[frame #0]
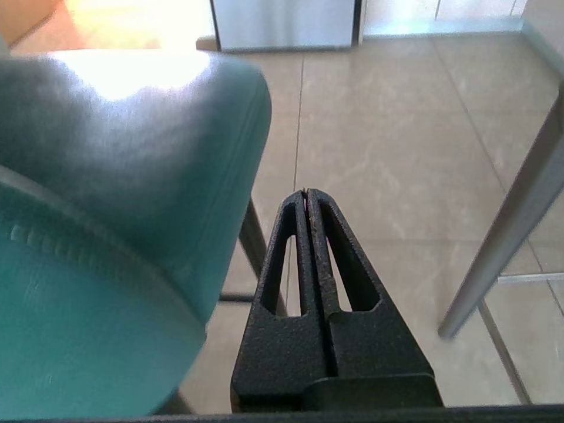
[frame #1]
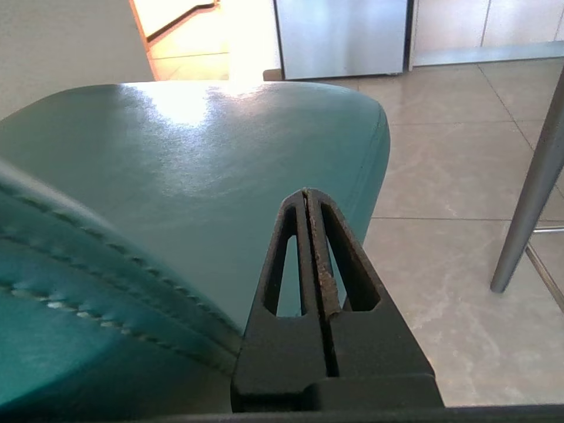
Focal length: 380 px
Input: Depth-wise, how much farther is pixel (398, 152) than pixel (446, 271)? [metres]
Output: The additional distance from the camera to pixel (398, 152), beyond pixel (446, 271), is 0.444 m.
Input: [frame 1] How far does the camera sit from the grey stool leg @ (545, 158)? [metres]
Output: The grey stool leg @ (545, 158) lies at roughly 0.650 m from the camera.
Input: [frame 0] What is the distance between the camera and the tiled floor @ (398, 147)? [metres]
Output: The tiled floor @ (398, 147) lies at roughly 1.253 m from the camera.
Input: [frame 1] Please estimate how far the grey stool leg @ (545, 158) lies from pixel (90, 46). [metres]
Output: Pixel (90, 46) lies at a distance from the grey stool leg @ (545, 158) of about 0.878 m.
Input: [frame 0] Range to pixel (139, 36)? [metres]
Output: The distance from the camera to pixel (139, 36) is 2.051 m.
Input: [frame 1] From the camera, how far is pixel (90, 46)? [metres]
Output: From where the picture was taken, pixel (90, 46) is about 0.740 m away.
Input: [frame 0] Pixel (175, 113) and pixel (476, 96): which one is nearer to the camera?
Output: The nearer to the camera, of pixel (175, 113) and pixel (476, 96), is pixel (175, 113).
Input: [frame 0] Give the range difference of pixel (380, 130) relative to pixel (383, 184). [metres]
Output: Pixel (380, 130) sits deeper in the scene than pixel (383, 184), by 0.188 m.
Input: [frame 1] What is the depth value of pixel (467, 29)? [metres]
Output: Measured from the camera, pixel (467, 29) is 1.834 m away.
